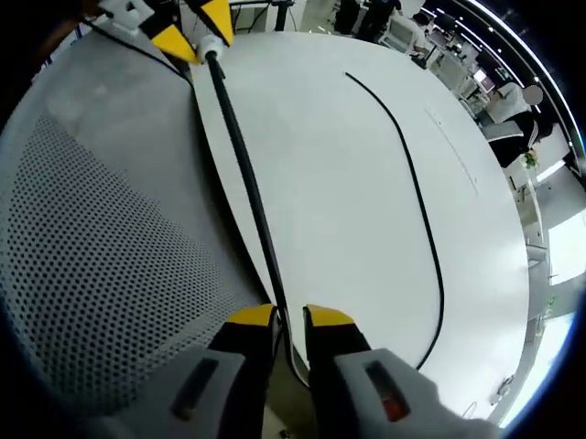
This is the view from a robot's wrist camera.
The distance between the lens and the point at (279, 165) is 238 mm.
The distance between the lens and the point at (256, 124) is 252 mm.
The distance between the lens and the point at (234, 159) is 230 mm.
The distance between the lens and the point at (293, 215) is 223 mm.
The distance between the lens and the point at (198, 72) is 272 mm.
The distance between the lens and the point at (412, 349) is 197 mm.
